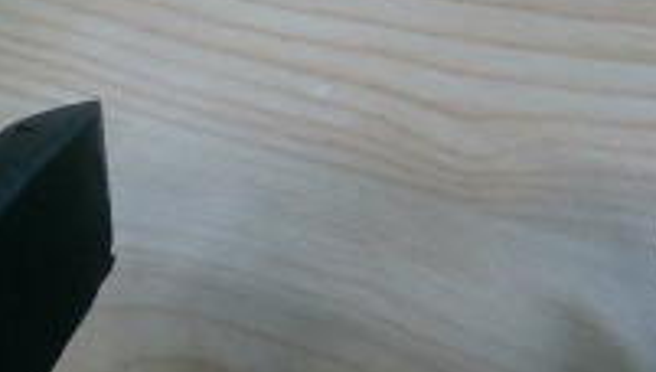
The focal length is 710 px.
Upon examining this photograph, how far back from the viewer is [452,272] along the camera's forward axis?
0.392ft

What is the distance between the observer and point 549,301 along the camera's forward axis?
0.383 ft

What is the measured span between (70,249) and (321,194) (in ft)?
0.176

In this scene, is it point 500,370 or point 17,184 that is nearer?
point 17,184

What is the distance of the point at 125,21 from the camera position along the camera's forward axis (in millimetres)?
149

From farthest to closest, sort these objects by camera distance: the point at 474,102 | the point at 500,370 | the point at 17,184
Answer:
1. the point at 474,102
2. the point at 500,370
3. the point at 17,184

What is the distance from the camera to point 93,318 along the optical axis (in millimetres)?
117

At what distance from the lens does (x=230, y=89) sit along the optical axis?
5.49 inches

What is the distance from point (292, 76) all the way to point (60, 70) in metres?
0.048

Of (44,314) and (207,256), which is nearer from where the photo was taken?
(44,314)

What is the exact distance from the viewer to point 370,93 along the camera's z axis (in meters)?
0.138

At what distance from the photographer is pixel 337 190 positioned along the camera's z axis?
0.128m

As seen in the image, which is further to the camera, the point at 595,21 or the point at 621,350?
the point at 595,21

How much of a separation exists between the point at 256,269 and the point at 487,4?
0.246ft

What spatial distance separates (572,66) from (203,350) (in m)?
0.088

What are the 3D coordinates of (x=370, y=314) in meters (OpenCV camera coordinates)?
(0.007, 0.020, 0.117)

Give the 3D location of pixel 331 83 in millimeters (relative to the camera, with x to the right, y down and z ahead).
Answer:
(1, -20, 139)

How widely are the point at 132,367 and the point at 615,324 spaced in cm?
7.6

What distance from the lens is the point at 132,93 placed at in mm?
139

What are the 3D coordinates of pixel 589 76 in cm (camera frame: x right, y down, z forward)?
(5.1, -2.2, 13.8)

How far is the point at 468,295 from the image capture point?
11.8cm

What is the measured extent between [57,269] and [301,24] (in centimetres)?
8.4

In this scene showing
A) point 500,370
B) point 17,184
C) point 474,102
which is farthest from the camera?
point 474,102
